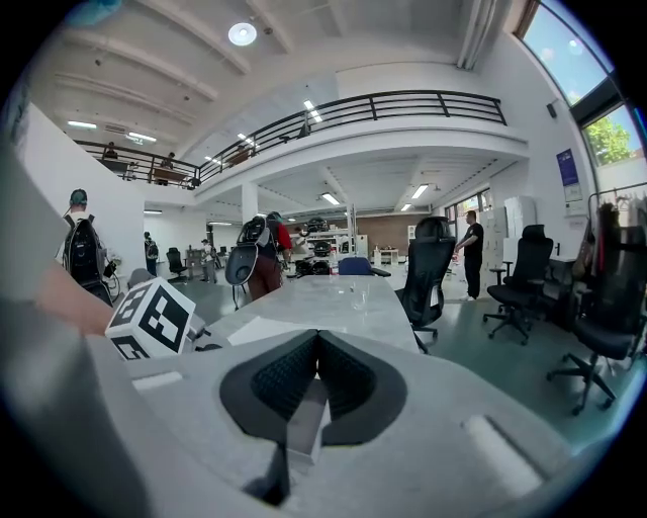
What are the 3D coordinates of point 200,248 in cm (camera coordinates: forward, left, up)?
(472.0, 433.0, 32.5)

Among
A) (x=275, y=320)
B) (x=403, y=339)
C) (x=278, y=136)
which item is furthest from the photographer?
(x=278, y=136)

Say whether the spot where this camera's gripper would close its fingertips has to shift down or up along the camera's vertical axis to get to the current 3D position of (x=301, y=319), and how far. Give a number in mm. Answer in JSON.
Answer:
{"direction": "down", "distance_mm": 178}

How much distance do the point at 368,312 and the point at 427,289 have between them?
0.78 m

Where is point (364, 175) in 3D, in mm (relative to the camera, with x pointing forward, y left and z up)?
(3319, -1050, 1949)

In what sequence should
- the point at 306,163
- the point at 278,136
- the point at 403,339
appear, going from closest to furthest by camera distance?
the point at 403,339, the point at 306,163, the point at 278,136

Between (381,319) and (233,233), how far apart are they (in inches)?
237.84

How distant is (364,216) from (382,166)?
2148mm

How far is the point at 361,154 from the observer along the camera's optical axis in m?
2.06

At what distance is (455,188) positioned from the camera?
341.4cm

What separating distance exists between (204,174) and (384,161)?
497.9cm

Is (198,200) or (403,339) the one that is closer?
(403,339)

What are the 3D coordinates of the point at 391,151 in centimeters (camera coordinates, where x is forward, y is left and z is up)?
(191.2, -107.4, 159.8)

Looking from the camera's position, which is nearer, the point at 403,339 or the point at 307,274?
the point at 403,339

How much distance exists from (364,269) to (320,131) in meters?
2.71

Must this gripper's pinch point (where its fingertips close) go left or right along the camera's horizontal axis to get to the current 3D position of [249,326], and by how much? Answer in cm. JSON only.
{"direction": "left", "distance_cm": 17.2}

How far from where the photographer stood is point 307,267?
9.435ft

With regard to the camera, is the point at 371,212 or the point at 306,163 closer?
the point at 306,163

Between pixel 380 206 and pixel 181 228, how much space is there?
665.9 cm

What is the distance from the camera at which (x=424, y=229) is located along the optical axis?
95.1 cm

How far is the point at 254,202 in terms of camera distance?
2992 millimetres

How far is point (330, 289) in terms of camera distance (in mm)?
883

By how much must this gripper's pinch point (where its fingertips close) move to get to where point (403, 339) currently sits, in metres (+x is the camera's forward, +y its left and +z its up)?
(0.263, -0.242, -0.178)

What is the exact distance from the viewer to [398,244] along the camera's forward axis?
15.119 feet

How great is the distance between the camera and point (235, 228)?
5.32 m

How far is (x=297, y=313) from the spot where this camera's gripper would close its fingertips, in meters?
0.53

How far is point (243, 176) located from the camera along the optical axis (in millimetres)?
2864
